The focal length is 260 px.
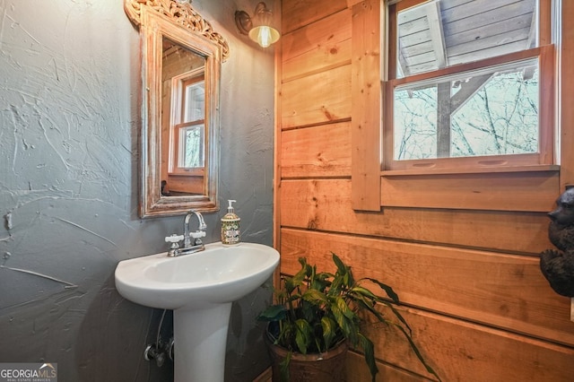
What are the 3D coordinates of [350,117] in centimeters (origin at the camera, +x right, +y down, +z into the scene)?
(31, -37, 132)

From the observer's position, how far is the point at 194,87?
115 centimetres

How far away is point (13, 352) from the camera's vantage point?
706 millimetres

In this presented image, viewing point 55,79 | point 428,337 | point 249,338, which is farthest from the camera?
point 249,338

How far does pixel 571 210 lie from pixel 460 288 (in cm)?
46

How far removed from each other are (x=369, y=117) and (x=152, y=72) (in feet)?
3.06

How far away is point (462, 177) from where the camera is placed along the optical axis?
1038mm

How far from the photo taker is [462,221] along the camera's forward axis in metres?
1.06

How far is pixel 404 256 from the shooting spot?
117 centimetres

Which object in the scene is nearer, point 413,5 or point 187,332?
point 187,332

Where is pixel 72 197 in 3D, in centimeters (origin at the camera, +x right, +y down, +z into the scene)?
(-65, 2, 80)

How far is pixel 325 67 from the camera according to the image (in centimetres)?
140

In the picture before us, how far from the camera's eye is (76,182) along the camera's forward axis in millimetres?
813

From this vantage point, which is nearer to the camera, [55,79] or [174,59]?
[55,79]

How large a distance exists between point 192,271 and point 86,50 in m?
0.82

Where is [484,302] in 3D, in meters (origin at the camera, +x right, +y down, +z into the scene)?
(0.76, 0.43, 1.01)

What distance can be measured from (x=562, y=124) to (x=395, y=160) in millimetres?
558

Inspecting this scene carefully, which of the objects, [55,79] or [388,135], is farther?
[388,135]

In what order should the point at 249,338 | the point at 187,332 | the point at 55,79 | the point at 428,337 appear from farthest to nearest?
1. the point at 249,338
2. the point at 428,337
3. the point at 187,332
4. the point at 55,79

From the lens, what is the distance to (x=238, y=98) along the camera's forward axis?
4.42 feet

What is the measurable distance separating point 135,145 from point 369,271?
3.71 feet

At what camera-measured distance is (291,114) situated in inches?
60.3

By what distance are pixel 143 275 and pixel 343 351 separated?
855mm
